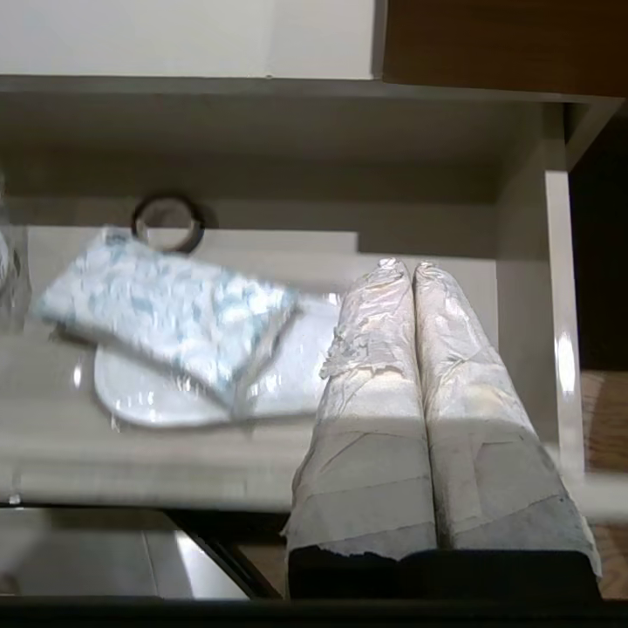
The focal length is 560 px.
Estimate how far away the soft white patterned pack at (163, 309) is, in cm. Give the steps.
Physical span ≈ 8.9 cm
Opposite edges: (142, 355), (188, 257)
Apparent span = √((188 − 142)² + (355 − 257)²) = 108 px
Distance = focal length × physical span / apparent span = 560 × 8.9 / 108 = 46.1 cm
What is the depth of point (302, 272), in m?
0.529
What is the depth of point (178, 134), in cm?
50.1
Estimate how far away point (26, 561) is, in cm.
60.4
